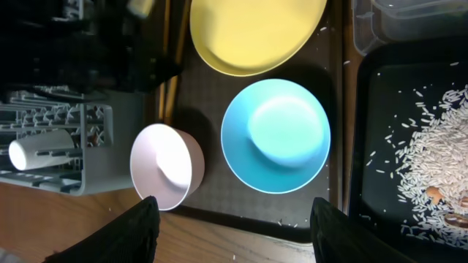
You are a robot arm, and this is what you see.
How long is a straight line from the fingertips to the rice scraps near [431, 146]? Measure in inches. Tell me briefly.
8.8 inches away.
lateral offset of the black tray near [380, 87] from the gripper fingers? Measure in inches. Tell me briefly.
For the black tray near [380, 87]: 5.9 inches to the right.
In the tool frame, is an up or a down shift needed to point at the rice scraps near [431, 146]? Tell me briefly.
The gripper should go down.
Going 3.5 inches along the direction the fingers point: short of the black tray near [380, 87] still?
Yes
